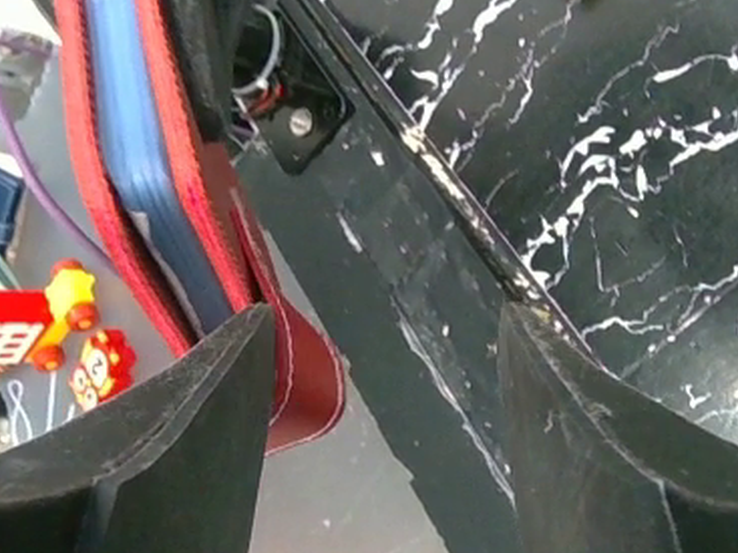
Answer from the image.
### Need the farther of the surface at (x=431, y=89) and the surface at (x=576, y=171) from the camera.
surface at (x=431, y=89)

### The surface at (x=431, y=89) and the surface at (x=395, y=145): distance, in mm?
44

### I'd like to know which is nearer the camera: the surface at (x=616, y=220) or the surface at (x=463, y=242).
surface at (x=616, y=220)

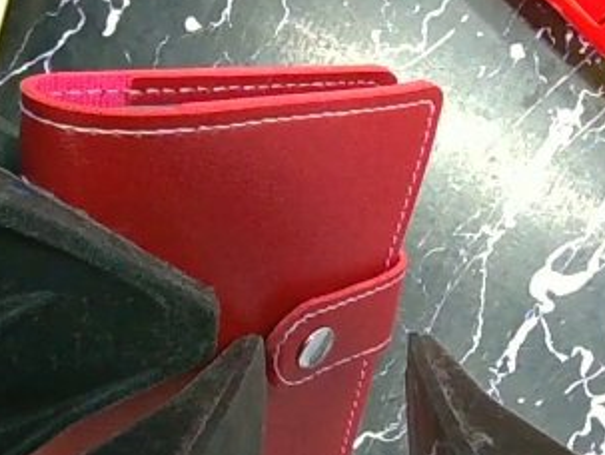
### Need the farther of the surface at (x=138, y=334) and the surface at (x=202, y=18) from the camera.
surface at (x=202, y=18)

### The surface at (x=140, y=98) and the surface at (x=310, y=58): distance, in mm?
217

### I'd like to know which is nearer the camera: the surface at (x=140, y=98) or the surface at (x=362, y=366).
surface at (x=140, y=98)

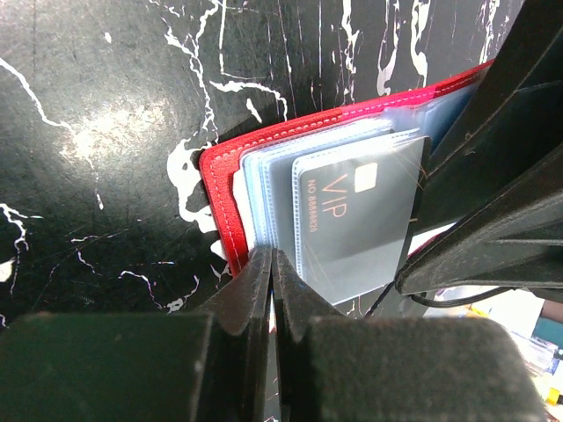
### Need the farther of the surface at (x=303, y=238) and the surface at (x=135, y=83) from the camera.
surface at (x=303, y=238)

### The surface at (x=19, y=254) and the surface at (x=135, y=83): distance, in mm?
53

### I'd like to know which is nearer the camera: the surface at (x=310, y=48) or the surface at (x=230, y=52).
surface at (x=230, y=52)

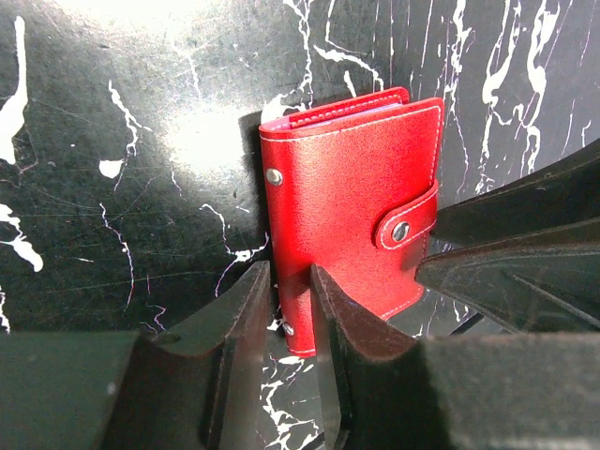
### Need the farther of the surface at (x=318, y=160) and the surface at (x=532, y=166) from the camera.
surface at (x=532, y=166)

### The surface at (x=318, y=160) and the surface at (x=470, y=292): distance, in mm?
92

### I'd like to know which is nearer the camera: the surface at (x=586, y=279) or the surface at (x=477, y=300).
surface at (x=586, y=279)

